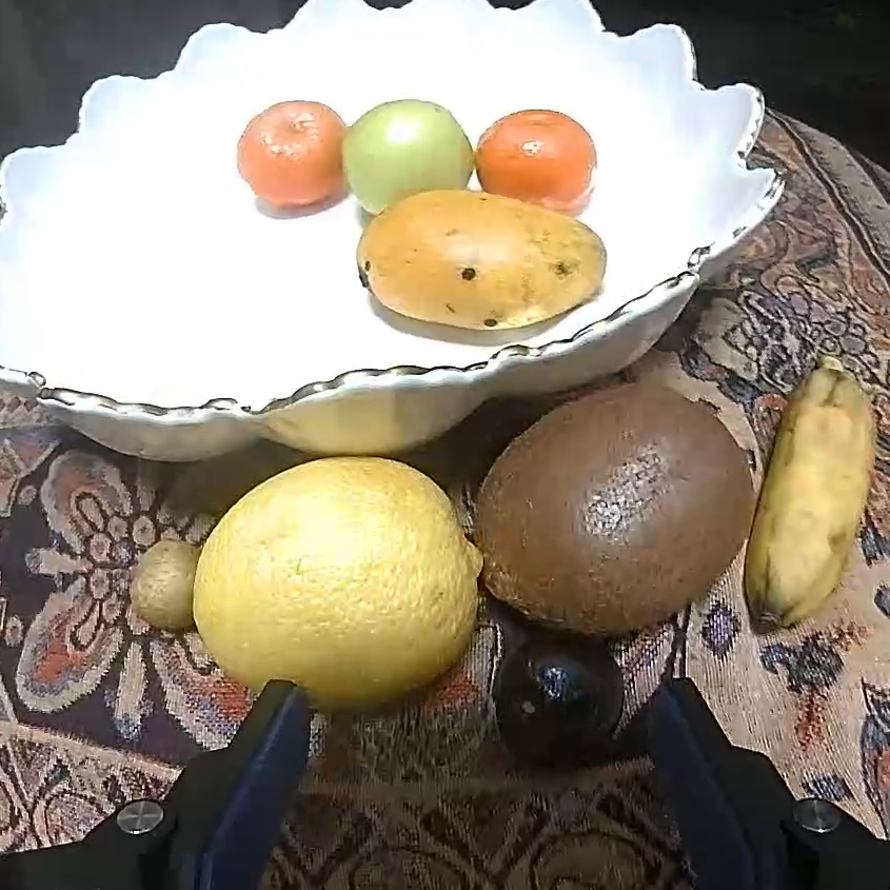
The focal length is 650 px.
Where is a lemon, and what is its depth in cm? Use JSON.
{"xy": [338, 579], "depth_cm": 11.4}
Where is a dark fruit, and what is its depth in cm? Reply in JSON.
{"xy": [554, 689], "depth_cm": 13.0}
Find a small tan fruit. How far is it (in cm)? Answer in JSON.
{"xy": [162, 585], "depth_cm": 14.6}
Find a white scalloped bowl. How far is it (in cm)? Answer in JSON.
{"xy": [180, 318], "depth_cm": 20.7}
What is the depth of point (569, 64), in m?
0.234
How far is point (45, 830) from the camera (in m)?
0.126
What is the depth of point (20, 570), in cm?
16.3
